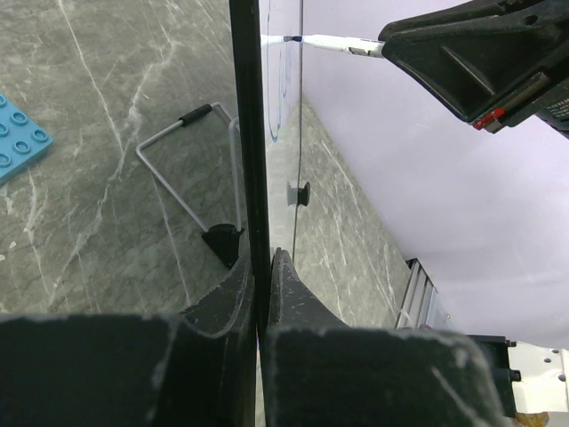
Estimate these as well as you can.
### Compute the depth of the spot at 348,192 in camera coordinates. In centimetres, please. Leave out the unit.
61.0

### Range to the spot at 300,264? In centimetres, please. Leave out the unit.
43.8

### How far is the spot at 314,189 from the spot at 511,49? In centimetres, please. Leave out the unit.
33.8

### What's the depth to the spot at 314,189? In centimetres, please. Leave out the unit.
52.9

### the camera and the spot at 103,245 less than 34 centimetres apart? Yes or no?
Yes

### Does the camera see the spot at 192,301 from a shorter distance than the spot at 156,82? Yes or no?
Yes

